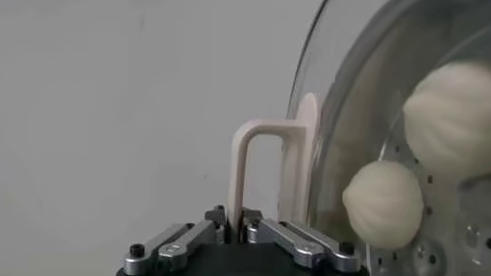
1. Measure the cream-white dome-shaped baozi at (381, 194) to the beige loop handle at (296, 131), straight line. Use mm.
Roughly 108 millimetres
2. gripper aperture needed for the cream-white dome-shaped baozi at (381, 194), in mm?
Roughly 60 millimetres
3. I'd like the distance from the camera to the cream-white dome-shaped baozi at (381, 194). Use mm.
Roughly 264 millimetres
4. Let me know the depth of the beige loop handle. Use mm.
Roughly 221 millimetres
